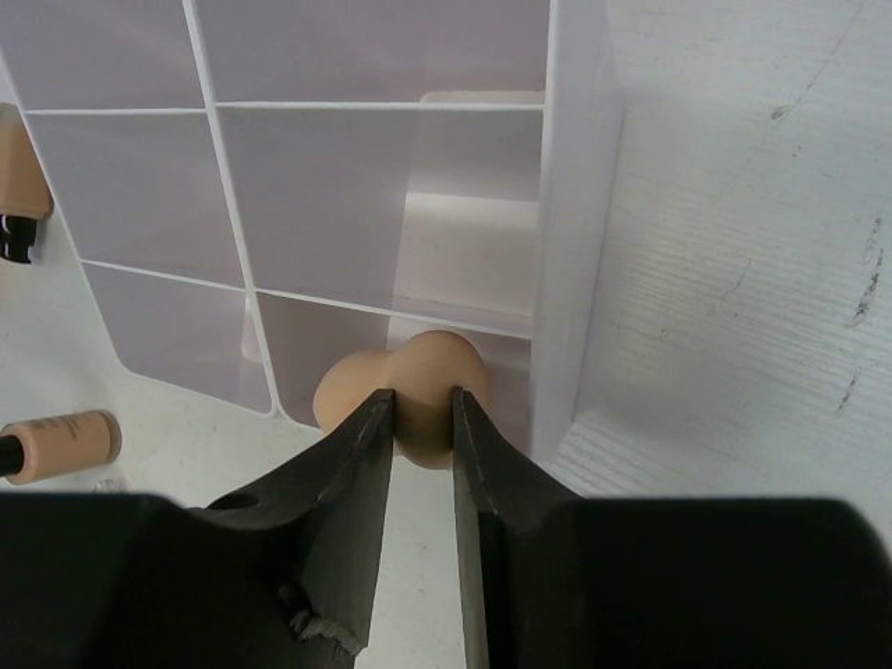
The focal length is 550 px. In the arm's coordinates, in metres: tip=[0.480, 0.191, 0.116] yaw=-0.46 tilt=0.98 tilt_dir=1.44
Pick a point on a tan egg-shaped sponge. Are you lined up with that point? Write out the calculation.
Tan egg-shaped sponge: pixel (432, 364)
Where the gripper would land if lowered straight down: (423, 403)
Gap right in the picture ≈ 0.001 m
Gap up in the picture ≈ 0.011 m
Picture right, in the arm's axes = (cos(yaw), sin(yaw)) = (cos(-0.46), sin(-0.46)) = (0.896, -0.444)
Picture up, in the arm's axes = (-sin(yaw), cos(yaw)) = (0.444, 0.896)
Move = gap right * picture right + gap up * picture up = 0.001 * (0.896, -0.444) + 0.011 * (0.444, 0.896) = (0.006, 0.009) m
Goal = tip + move = (0.480, 0.191) + (0.006, 0.009) = (0.486, 0.200) m
Length of the move = sqrt(0.006^2 + 0.009^2) = 0.011 m
Lined up (within 0.02 m)? 0.011 < 0.02, so yes
